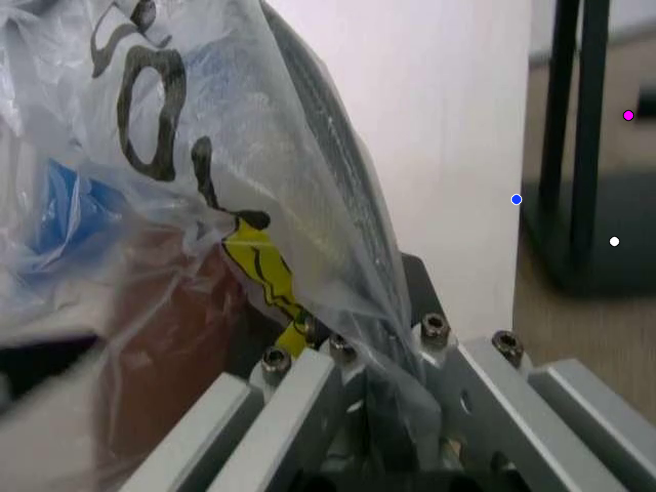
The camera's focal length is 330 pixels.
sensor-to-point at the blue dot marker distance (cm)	49
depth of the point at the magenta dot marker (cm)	122
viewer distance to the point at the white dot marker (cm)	71
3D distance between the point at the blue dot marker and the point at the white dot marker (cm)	40
